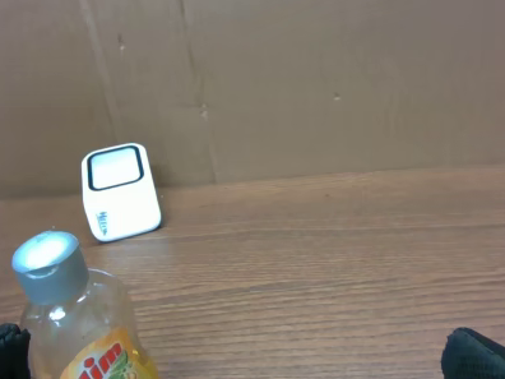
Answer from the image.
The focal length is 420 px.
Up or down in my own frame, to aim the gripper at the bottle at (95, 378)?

down

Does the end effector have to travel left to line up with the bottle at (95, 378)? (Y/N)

Y

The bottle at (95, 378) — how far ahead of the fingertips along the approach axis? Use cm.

8.3

